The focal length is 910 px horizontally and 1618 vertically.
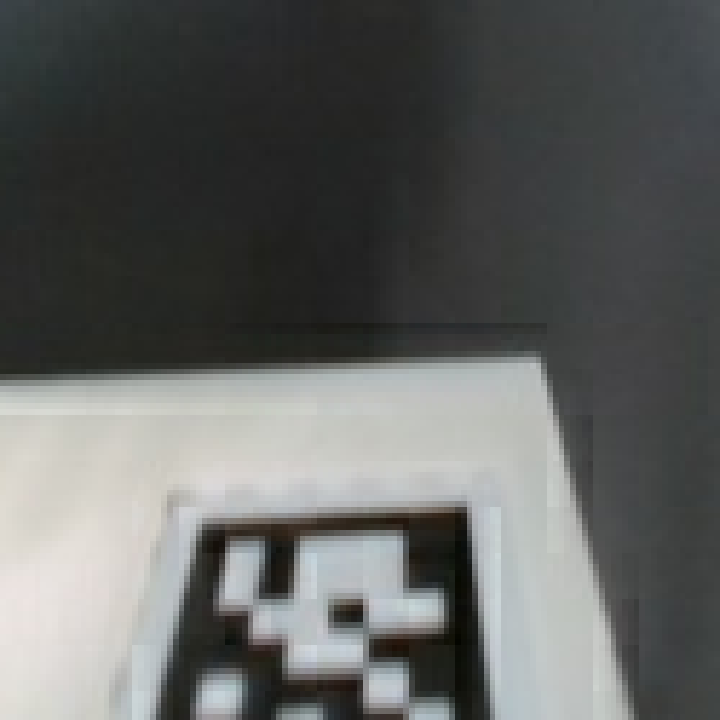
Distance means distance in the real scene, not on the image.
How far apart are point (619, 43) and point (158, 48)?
0.170 ft

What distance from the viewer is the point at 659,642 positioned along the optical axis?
0.116 m

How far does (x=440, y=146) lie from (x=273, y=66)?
20mm

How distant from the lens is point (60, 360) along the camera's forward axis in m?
0.110

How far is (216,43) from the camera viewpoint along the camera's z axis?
0.102 meters

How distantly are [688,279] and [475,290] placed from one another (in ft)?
0.084

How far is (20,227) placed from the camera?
107 millimetres

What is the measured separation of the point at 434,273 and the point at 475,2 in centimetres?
1.8

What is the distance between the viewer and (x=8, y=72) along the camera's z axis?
0.103 m

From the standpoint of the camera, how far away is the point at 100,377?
0.110 m

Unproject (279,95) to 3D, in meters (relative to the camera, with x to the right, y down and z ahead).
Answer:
(-0.009, -0.017, 0.103)

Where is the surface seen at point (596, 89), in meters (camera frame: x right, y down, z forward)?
(0.027, -0.017, 0.102)

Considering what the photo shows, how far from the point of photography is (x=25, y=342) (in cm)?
11.0

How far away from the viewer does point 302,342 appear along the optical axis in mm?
109

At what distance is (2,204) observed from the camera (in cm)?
10.6

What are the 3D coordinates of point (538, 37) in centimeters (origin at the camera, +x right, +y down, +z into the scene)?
(2.0, -2.1, 10.1)
